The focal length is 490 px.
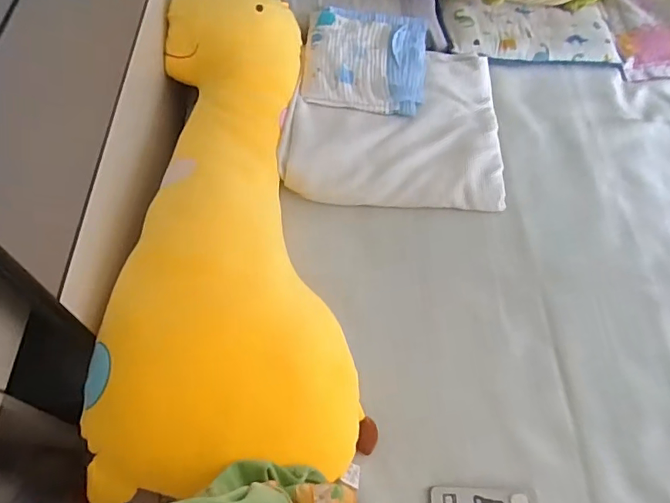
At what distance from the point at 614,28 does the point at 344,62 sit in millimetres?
793

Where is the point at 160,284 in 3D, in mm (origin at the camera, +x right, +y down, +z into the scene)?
(-269, 51, 752)

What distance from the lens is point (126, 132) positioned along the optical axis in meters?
0.830

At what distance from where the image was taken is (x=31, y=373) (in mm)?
761

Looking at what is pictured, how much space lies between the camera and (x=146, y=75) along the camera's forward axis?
0.927 meters

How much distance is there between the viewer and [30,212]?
650 mm

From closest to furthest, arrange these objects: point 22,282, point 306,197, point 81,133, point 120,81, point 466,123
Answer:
1. point 22,282
2. point 81,133
3. point 120,81
4. point 306,197
5. point 466,123

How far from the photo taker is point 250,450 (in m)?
0.672

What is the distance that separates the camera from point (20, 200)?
642 millimetres

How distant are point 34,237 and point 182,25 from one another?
596mm

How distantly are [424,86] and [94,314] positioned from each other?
85.2 centimetres

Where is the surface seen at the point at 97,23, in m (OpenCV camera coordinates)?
(-0.377, -0.362, 0.775)

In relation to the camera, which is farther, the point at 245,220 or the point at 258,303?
the point at 245,220

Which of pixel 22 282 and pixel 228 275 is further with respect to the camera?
pixel 228 275

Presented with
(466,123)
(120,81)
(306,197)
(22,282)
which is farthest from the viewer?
(466,123)

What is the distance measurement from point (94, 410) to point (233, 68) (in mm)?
717

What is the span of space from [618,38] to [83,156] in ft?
4.476

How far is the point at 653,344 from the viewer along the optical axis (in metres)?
0.915

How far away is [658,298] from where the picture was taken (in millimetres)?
966

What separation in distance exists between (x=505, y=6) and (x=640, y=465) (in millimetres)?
1131

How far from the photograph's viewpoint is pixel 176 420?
0.667 meters

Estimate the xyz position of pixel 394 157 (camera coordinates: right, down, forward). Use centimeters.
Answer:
(12.9, -20.3, 105.0)

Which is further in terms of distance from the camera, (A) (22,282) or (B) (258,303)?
(B) (258,303)
